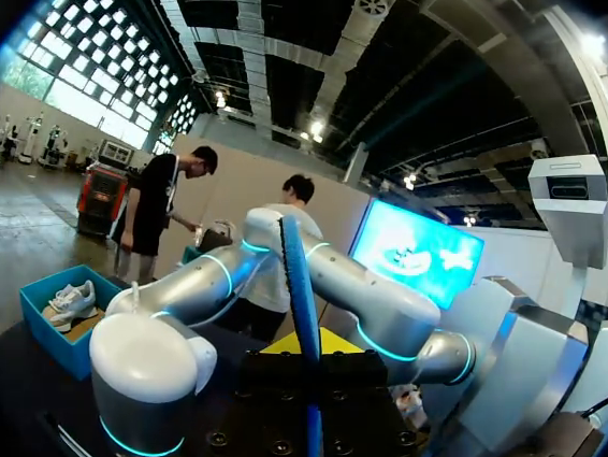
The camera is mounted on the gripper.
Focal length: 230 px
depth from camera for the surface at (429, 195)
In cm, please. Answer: About 653.7 centimeters.
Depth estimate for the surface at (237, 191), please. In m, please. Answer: About 2.263 meters.
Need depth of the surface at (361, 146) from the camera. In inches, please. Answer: About 239.4 inches.
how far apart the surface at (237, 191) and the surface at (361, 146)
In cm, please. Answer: About 487.6 centimeters.
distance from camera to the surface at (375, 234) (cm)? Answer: About 189.9 centimeters.
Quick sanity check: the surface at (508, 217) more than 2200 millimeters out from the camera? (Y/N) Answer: Y.
